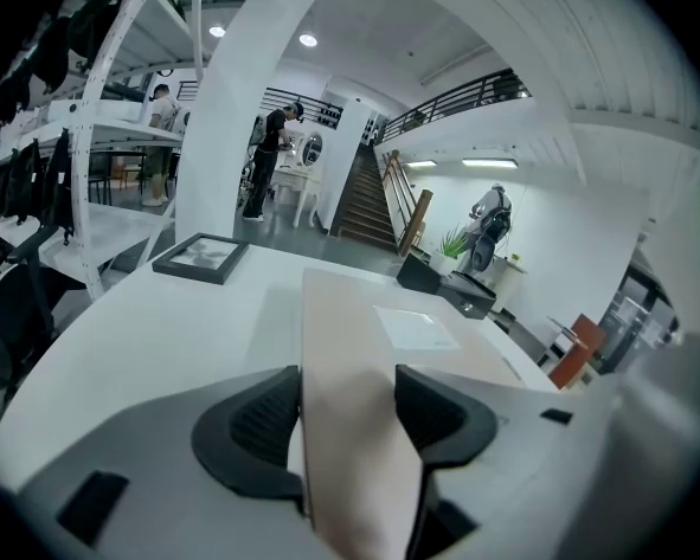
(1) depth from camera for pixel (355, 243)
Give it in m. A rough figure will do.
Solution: 3.1
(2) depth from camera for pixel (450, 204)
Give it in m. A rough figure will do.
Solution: 3.9
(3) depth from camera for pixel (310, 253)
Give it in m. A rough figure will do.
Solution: 2.1
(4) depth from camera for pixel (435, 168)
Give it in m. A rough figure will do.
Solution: 4.4
